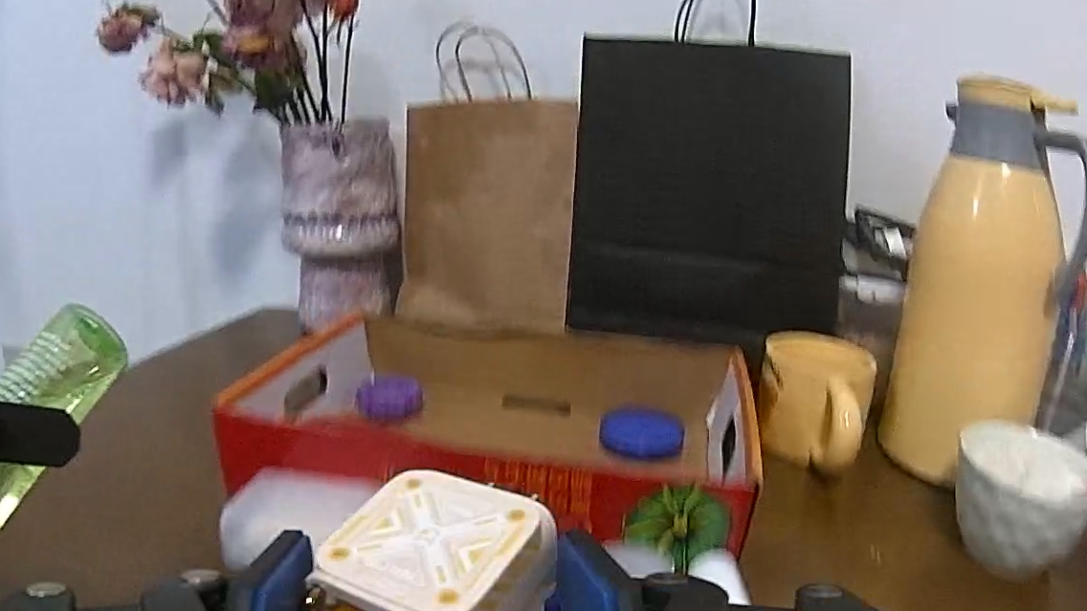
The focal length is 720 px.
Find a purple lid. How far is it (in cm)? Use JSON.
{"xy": [388, 397], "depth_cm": 57.9}
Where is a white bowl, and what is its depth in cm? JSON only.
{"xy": [1047, 474], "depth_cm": 34.2}
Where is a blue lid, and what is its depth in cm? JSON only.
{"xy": [627, 431], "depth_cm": 52.2}
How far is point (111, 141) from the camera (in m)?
1.00
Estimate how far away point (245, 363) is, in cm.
71.9
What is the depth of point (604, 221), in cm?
63.8
